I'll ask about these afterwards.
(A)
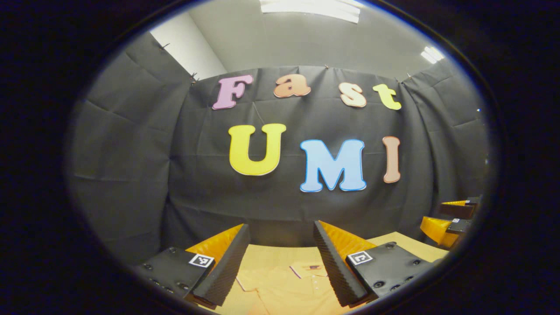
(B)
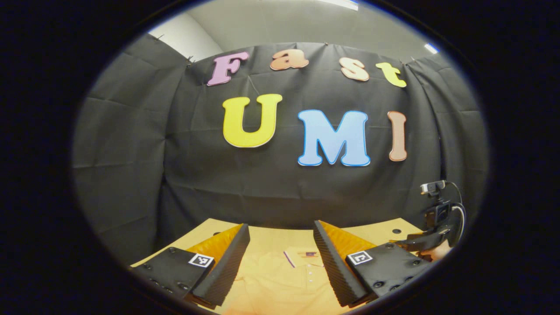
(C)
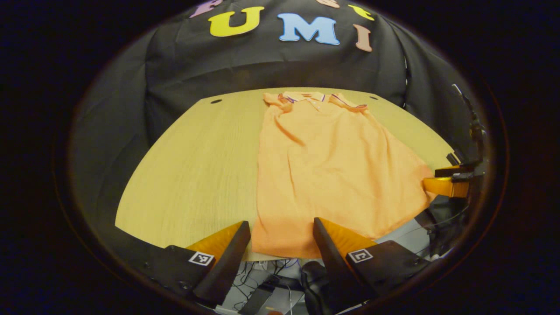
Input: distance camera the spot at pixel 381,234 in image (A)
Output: 576 millimeters.
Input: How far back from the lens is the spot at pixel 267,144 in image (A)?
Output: 883 millimeters.
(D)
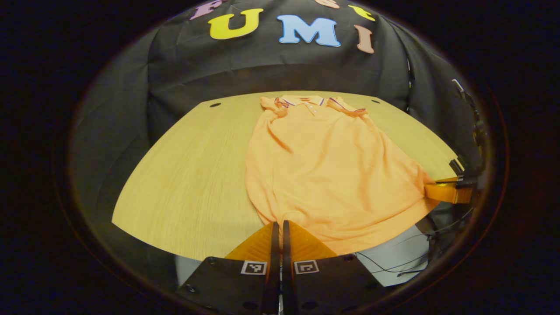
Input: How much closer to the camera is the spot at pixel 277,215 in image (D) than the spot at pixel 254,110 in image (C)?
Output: 275 millimeters.
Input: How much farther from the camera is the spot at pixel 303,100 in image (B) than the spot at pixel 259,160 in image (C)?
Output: 527 millimeters.
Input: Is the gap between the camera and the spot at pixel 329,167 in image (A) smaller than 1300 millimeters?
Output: Yes.
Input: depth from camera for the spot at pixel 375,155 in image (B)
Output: 670 millimeters.
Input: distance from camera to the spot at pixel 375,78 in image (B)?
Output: 718 millimeters.
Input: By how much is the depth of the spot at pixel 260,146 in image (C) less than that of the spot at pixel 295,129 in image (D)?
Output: 52 millimeters.
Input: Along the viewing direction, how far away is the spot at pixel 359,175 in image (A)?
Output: 765 millimeters.
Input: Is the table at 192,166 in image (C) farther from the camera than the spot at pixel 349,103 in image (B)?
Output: No.
